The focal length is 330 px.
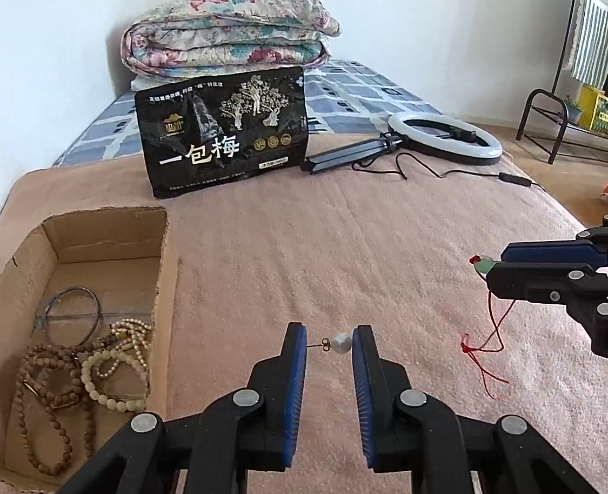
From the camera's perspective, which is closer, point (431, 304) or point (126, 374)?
point (126, 374)

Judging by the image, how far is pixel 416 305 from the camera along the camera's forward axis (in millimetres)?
300

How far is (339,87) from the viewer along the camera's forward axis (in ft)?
3.108

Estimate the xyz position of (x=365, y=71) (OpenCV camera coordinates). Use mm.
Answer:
(251, -749, 1262)

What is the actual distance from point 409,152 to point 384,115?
0.253 m

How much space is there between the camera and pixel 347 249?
0.358 m

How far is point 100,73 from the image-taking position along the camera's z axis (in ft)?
2.560

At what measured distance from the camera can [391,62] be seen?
4.993 feet

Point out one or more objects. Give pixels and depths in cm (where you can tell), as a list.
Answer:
- bed (326, 244): 36.2 cm
- pearl earring (339, 342)

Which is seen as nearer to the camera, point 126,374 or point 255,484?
point 255,484

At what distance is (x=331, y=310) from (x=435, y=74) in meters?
1.809

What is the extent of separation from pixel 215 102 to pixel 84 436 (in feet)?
1.302

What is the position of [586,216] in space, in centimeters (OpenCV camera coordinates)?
(123.3, -13.9, 107.4)

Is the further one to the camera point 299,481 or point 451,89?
point 451,89

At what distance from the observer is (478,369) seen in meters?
0.242

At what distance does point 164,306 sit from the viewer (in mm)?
242

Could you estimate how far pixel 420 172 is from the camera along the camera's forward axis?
51.3 centimetres

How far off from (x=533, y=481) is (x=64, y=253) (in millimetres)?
414
